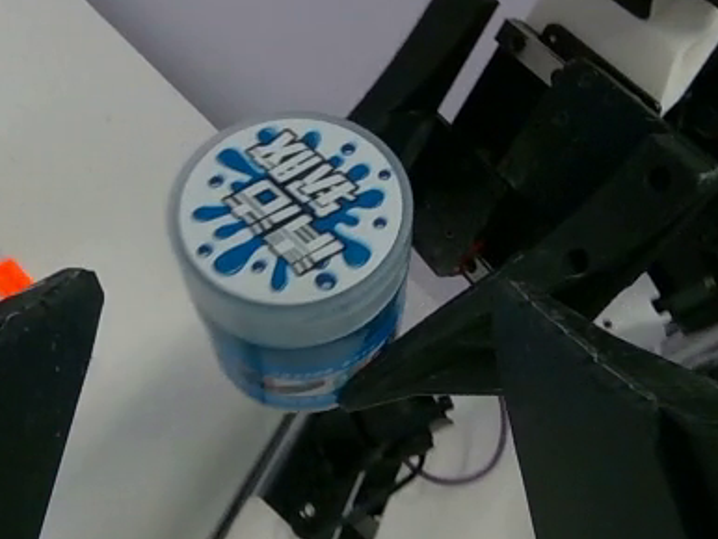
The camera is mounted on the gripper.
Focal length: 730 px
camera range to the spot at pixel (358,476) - 0.691 meters
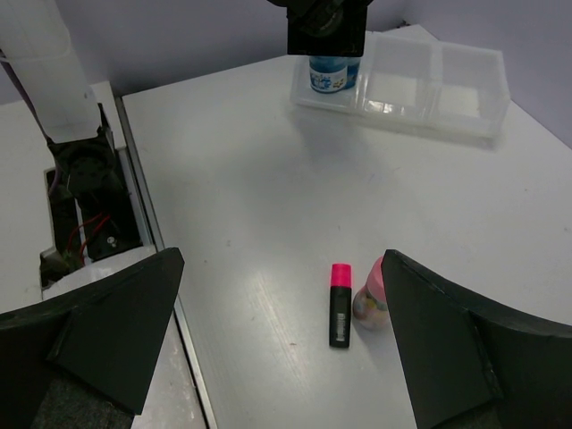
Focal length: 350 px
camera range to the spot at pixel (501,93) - 0.579 meters
